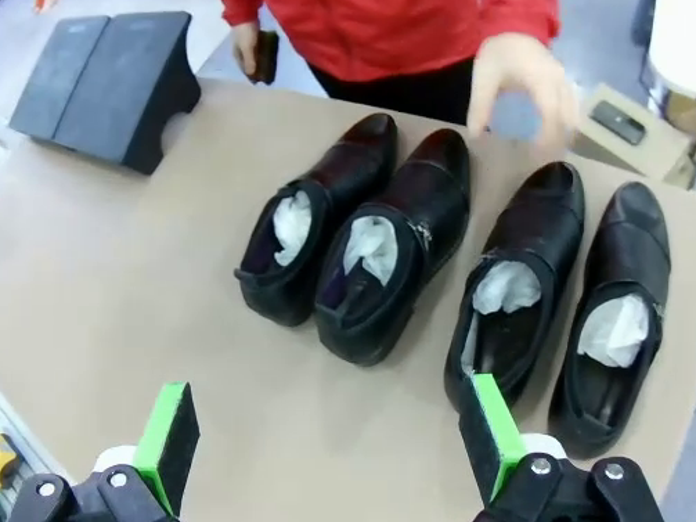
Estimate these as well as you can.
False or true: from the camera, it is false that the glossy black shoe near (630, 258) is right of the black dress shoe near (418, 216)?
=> False
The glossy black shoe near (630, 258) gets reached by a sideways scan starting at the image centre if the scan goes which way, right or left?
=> Right
